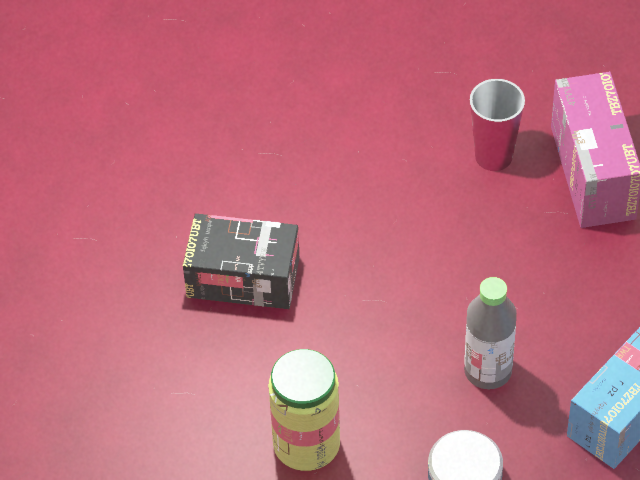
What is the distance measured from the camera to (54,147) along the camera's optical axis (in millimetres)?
3005

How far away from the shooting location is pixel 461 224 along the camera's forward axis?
9.579 ft

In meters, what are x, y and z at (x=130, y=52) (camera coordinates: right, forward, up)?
(-0.247, 3.094, 0.245)

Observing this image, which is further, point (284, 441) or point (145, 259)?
point (145, 259)

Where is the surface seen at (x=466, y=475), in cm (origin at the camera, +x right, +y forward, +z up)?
(16.5, 267.2, -26.6)

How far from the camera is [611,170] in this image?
2.84 m

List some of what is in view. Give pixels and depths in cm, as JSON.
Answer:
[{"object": "bottle", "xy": [490, 336], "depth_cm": 268.8}, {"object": "cup", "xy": [496, 122], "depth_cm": 287.2}]

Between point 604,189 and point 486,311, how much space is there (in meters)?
0.28

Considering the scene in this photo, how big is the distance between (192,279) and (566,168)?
1.612 ft

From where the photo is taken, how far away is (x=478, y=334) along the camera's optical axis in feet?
8.84

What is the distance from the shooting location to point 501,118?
9.696ft

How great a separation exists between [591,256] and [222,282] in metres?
0.45

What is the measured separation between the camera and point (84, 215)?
294.1 cm

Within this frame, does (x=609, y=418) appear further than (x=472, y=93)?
No

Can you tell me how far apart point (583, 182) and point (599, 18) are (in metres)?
0.34

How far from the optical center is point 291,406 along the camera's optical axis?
2611 mm

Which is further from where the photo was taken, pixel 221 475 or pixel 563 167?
pixel 563 167

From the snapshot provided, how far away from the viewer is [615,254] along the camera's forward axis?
2.89m
